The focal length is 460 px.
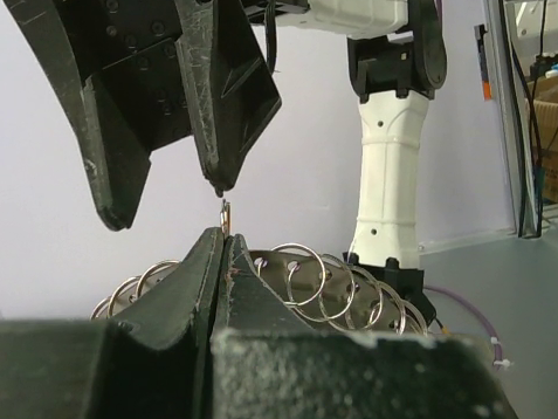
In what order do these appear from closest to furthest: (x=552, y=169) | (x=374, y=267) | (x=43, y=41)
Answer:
(x=43, y=41)
(x=374, y=267)
(x=552, y=169)

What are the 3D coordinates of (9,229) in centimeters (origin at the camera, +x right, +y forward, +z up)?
(-54.3, 88.4, -4.2)

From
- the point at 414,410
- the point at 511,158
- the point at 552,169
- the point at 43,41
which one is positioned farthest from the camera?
the point at 552,169

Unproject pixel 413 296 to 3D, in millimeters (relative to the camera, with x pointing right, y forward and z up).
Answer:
(142, 507, -92)

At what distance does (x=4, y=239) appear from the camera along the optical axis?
0.892m

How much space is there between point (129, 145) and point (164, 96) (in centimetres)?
3.2

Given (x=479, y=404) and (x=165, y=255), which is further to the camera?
(x=165, y=255)

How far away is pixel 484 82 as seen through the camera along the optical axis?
2.397 ft

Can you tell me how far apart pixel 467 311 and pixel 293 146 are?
364 millimetres

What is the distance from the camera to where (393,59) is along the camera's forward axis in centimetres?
46.5

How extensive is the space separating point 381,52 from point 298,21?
0.413ft

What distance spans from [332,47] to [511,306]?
1.481 ft

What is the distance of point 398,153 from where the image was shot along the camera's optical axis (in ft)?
1.633

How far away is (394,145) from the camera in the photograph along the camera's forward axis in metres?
0.496

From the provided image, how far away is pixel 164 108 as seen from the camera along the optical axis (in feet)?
0.704

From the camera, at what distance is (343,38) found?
0.719 m

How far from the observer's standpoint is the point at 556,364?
1.754 feet

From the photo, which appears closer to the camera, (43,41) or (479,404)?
(479,404)

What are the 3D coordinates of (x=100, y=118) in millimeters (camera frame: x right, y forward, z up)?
(-74, 183, 37)

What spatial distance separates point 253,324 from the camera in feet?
0.255

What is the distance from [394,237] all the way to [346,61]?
13.94 inches

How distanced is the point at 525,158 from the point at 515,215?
0.334 ft

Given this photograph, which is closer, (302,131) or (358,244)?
(358,244)
